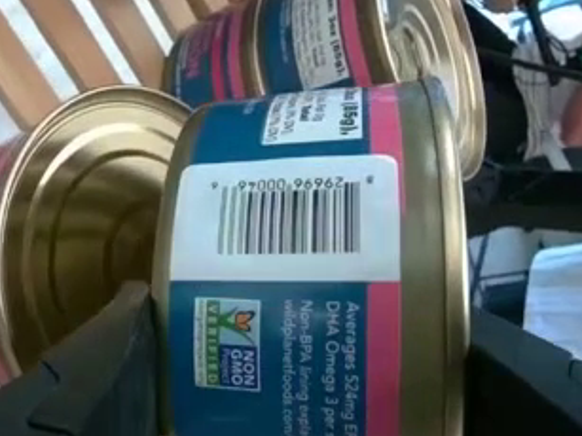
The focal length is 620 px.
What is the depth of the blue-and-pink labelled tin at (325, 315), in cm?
8.6
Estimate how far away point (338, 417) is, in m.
0.083
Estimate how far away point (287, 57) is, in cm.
18.7
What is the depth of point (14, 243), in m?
0.119
